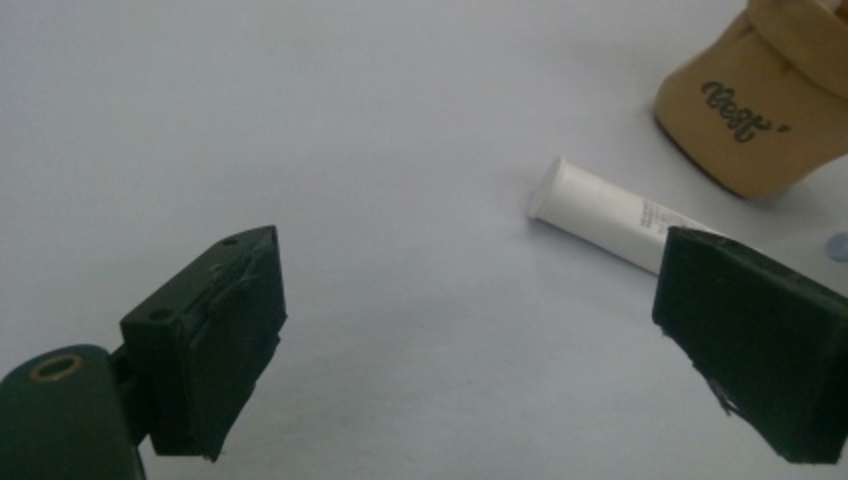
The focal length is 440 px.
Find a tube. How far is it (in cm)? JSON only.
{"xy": [611, 213], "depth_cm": 16.2}
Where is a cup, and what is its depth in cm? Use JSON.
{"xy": [765, 107], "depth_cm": 18.1}
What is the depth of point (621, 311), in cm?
16.5
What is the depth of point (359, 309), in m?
0.145
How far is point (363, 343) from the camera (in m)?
0.139
